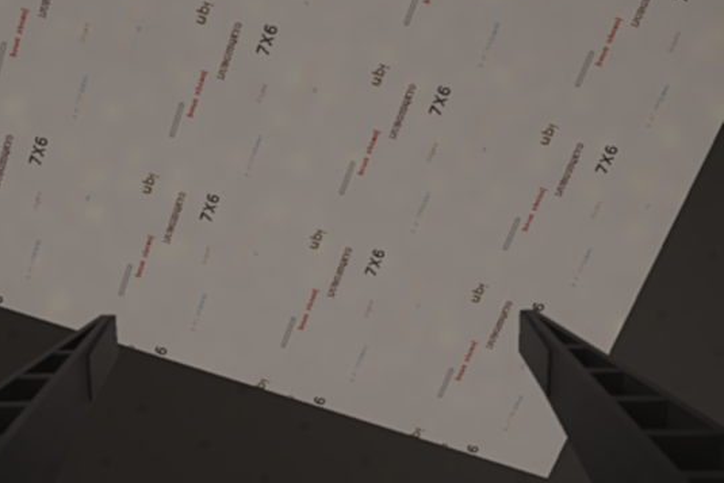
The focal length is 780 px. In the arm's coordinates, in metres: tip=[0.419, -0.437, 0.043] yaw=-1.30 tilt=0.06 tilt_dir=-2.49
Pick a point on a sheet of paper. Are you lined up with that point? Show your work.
Sheet of paper: pixel (287, 100)
Going straight down, the gripper lands at: (306, 190)
Error right in the image ≈ -0.006 m
Error up in the image ≈ 0.033 m
Image right, in the arm's axes = (cos(yaw), sin(yaw)) = (cos(-1.30), sin(-1.30)) = (0.267, -0.964)
Image up, in the arm's axes = (-sin(yaw), cos(yaw)) = (0.964, 0.267)
Move = error right × image right + error up × image up = -0.006 × (0.267, -0.964) + 0.033 × (0.964, 0.267) = (0.030, 0.015) m
Target = tip + move = (0.419, -0.437) + (0.030, 0.015) = (0.449, -0.422) m
Distance to move = √(0.030² + 0.015²) = 0.034 m
Lined up (within 0.02 m)? 0.034 ≥ 0.02, so no
